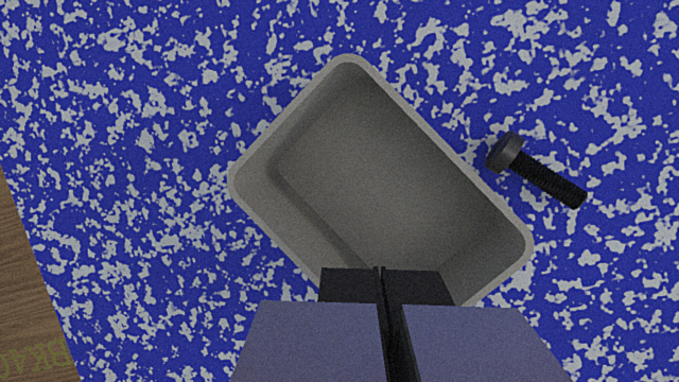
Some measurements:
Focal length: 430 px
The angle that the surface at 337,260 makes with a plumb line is 0 deg.
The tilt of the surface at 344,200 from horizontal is 0 deg.
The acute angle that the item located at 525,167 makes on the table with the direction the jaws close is 31 deg.
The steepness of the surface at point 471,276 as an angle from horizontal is 90 deg.
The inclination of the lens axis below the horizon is 76 deg.
